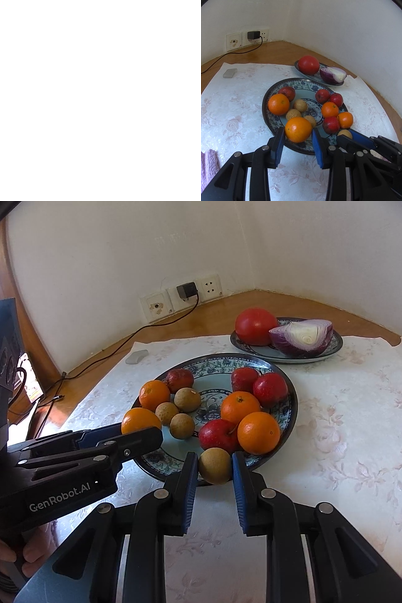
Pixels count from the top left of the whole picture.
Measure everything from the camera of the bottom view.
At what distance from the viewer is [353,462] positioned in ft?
0.37

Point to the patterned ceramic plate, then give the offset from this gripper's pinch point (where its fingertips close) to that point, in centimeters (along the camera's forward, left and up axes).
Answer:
[289, 398], offset (3.6, -7.0, 4.5)

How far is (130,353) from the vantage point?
41.4cm

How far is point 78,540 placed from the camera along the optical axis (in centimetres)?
4.5

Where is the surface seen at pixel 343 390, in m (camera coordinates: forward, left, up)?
(0.168, -0.158, 0.015)

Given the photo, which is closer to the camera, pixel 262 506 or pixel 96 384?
pixel 262 506

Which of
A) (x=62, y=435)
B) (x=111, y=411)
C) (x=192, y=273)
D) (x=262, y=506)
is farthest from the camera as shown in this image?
(x=192, y=273)

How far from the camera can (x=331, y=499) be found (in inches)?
3.97

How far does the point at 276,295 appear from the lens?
50.4cm

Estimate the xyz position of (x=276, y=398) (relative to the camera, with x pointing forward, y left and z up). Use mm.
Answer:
(154, -65, 3)

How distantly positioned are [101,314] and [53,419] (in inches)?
13.04

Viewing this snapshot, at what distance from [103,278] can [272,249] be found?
1.695 feet

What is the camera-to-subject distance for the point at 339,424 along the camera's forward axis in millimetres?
143

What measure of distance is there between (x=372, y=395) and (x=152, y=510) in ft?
0.76

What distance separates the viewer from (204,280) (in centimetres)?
53.4

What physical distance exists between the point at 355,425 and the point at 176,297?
1.882 ft

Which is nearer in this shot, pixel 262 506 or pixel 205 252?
pixel 262 506

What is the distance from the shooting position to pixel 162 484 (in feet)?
0.50
